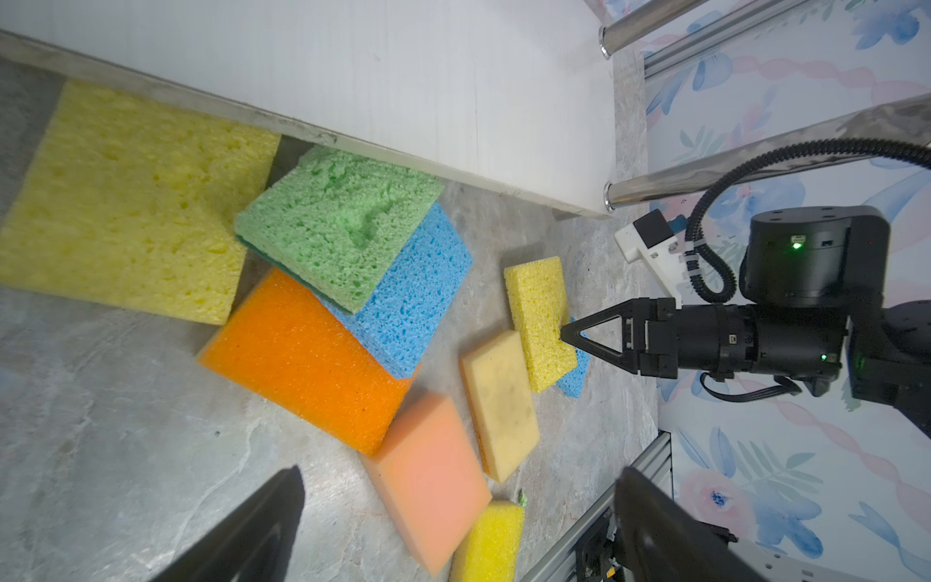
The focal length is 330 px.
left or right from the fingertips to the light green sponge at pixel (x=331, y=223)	left
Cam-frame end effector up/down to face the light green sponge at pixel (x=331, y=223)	up
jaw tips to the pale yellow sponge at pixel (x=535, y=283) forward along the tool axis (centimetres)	24.9
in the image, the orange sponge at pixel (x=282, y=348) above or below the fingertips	above
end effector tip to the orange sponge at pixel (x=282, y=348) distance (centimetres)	13.1
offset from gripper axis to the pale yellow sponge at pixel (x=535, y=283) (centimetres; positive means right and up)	[8.4, -5.2]
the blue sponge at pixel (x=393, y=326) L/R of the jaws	left
